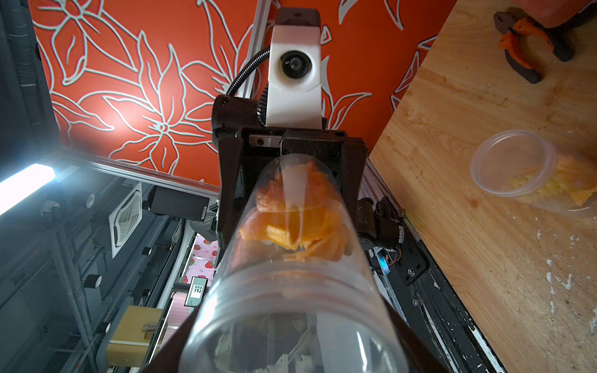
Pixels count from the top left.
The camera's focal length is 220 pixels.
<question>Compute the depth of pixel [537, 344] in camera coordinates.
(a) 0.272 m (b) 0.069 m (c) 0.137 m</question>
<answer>a</answer>
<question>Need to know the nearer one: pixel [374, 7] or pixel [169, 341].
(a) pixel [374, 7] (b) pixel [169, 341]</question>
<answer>b</answer>
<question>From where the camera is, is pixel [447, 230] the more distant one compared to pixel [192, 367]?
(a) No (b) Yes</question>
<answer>b</answer>
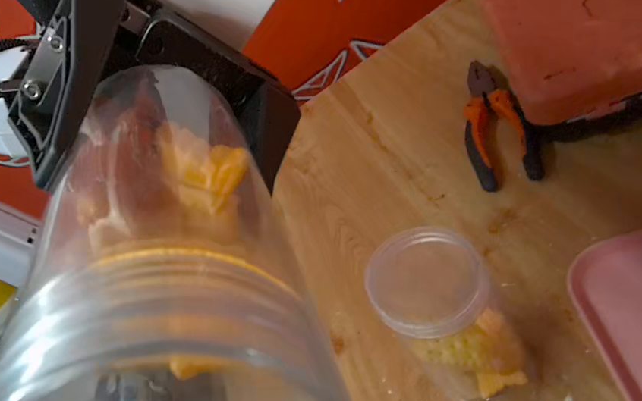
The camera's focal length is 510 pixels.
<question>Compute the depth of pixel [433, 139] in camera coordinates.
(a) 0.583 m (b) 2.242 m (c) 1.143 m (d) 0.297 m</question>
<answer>a</answer>
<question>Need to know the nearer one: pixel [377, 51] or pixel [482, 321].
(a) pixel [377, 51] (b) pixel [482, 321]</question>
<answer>b</answer>
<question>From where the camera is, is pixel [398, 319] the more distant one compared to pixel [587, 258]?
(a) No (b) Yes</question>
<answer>a</answer>
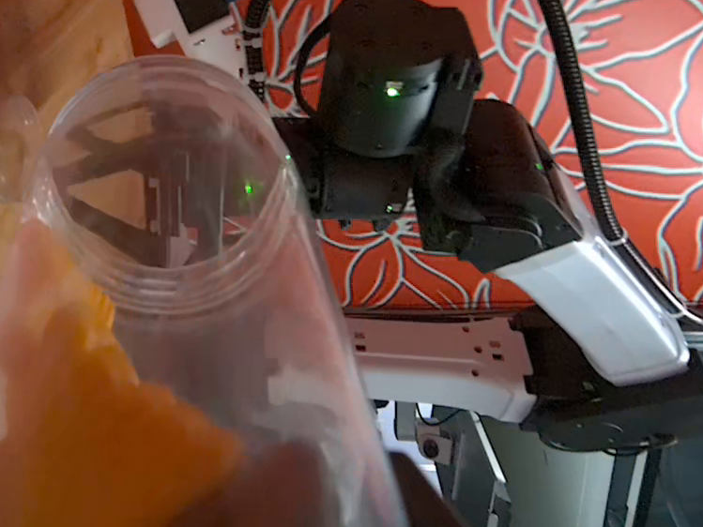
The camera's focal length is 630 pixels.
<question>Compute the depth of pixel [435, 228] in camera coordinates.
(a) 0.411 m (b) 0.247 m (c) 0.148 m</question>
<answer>a</answer>
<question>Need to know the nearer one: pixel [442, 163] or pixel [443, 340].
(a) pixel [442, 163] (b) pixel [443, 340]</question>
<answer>a</answer>
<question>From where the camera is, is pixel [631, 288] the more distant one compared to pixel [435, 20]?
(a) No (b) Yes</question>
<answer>b</answer>
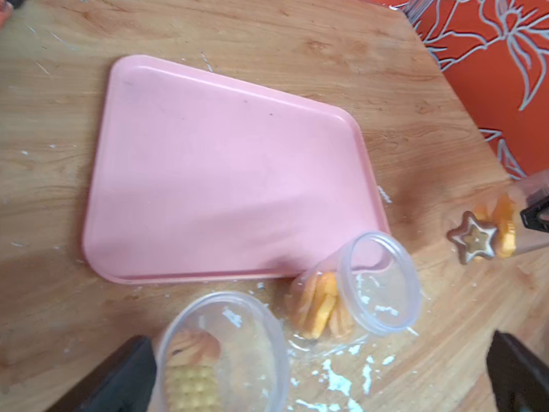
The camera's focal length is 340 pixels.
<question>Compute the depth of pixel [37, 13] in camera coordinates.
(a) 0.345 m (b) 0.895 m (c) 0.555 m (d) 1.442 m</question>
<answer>a</answer>
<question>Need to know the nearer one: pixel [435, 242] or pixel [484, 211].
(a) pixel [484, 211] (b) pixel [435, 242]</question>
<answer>a</answer>
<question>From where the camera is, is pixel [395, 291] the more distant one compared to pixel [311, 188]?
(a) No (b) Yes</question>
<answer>a</answer>
